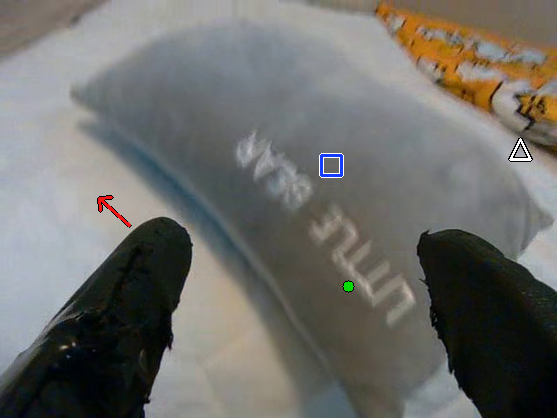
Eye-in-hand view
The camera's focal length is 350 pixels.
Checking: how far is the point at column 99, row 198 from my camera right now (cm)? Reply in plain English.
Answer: From the look of it, the point at column 99, row 198 is 32.1 centimeters from the camera.
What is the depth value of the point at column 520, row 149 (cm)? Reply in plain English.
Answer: The image puts the point at column 520, row 149 at a depth of 61.2 centimeters.
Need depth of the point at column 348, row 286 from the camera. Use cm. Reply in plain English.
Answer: Looking through the camera, the point at column 348, row 286 is about 20.9 centimeters away.
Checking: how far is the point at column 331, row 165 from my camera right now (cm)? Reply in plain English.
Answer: The depth of the point at column 331, row 165 is 23.8 centimeters.
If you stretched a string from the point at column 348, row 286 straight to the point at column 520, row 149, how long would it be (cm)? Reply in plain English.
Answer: The real-world distance between the point at column 348, row 286 and the point at column 520, row 149 is approximately 57.2 centimeters.
